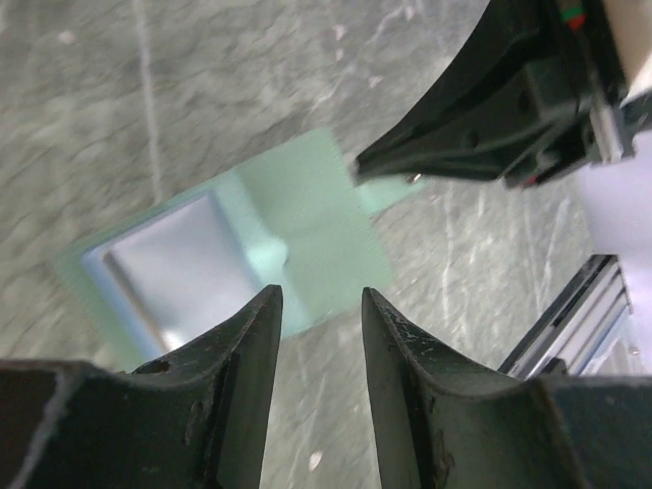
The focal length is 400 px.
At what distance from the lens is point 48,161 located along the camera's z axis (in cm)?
18.0

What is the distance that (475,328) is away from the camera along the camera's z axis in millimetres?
352

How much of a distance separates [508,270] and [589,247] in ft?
0.58

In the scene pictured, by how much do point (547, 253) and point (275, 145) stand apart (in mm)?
330

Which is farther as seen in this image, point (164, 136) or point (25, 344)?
point (164, 136)

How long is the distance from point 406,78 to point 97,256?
249mm

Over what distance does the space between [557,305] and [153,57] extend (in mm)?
449

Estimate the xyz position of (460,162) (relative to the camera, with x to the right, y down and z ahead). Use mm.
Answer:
(72, -45, 210)

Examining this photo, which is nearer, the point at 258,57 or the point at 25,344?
the point at 25,344

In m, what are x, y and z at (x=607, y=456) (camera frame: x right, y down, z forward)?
(0.023, 0.017, 0.033)

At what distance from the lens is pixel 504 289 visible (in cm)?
37.8

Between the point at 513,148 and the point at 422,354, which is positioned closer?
the point at 422,354

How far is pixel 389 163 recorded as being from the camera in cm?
21.6

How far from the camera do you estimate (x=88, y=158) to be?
0.620 ft

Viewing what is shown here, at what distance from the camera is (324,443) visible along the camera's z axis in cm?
26.2

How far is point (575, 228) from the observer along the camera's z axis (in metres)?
0.46

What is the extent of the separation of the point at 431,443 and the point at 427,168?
184 millimetres

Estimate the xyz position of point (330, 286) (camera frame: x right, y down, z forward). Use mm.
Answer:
(4, 26, 266)

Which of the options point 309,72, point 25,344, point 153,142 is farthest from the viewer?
point 309,72

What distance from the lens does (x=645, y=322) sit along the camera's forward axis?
0.54m

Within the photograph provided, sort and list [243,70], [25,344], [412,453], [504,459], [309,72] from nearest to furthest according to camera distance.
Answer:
[504,459]
[412,453]
[25,344]
[243,70]
[309,72]

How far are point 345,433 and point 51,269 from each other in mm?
204

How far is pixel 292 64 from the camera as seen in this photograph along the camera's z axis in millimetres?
252
